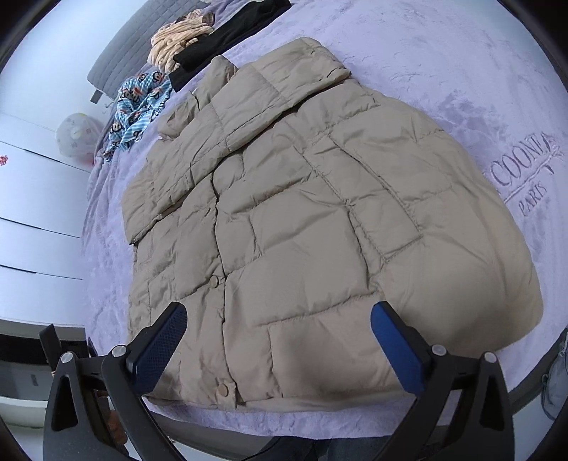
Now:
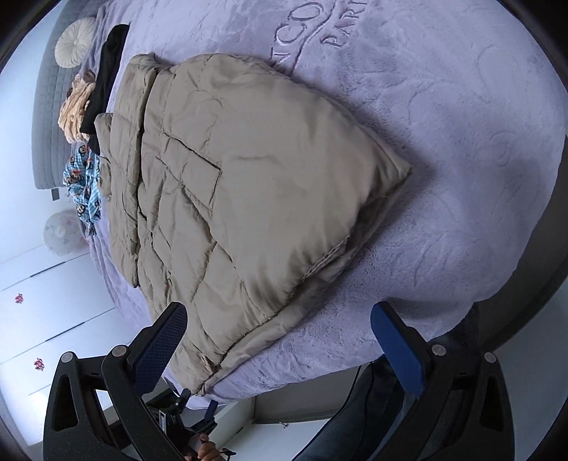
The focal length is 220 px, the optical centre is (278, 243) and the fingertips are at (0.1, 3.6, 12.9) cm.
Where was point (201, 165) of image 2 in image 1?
[398, 213]
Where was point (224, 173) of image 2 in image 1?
[429, 242]
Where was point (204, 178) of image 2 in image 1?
[396, 228]
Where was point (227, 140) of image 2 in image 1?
[446, 218]
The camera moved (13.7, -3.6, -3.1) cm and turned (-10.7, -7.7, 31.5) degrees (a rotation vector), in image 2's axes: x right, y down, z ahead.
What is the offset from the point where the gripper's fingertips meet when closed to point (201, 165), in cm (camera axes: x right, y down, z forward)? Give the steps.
In image 1: (398, 213)
Lens distortion: too large to triangulate
Depth by eye ≈ 15.6 cm
Right of the camera ≈ -6.0 cm
Down from the camera ≈ -6.1 cm
From the fingertips = (right, down, depth) − fingertips = (-6.0, -6.1, 15.6) − (0.1, 3.6, 12.9) = (-6.1, -9.7, 2.7) cm
Between the fingers? no
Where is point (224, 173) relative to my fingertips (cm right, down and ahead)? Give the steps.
In image 1: (429, 242)
Lens distortion: too large to triangulate
Depth by eye ≈ 13.6 cm
Right of the camera ≈ -3.5 cm
Down from the camera ≈ -4.6 cm
From the fingertips = (right, down, depth) − fingertips = (-3.5, -4.6, 13.6) − (0.1, 3.6, 12.9) = (-3.6, -8.2, 0.7) cm
Between the fingers? no
